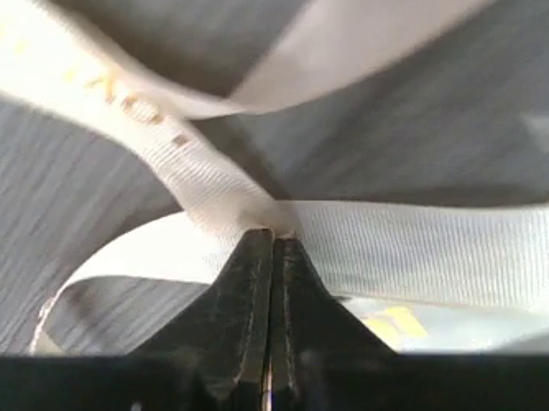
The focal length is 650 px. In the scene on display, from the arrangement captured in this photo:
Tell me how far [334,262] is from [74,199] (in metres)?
0.075

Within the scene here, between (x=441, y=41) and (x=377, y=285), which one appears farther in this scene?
(x=377, y=285)

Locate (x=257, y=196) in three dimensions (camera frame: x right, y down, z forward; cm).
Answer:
(-0.4, -0.2, 14.3)

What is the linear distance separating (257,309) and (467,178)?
0.157ft

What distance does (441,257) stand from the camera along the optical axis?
13.2 centimetres

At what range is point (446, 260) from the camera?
0.132m

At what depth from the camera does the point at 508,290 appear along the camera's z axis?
0.130m

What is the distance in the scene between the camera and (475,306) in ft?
0.443

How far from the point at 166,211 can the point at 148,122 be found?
0.090ft

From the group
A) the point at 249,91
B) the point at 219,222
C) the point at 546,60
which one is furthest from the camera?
the point at 219,222

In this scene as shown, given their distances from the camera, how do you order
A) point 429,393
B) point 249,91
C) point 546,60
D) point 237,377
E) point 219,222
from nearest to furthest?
1. point 429,393
2. point 237,377
3. point 546,60
4. point 249,91
5. point 219,222

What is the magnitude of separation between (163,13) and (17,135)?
6.4cm

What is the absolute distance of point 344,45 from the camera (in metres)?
0.116

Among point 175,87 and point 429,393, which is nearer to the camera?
point 429,393

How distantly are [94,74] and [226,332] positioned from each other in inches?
2.95

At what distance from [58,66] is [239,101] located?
0.042 meters

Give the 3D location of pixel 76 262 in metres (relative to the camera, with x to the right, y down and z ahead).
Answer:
(-0.058, 0.016, 0.190)

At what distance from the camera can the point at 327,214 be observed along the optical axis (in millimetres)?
138

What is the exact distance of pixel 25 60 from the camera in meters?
0.143

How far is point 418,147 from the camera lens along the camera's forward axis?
0.121 metres

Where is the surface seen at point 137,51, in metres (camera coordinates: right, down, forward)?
(-0.030, -0.033, 0.138)

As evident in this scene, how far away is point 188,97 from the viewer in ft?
0.436

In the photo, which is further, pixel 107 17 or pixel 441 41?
pixel 107 17
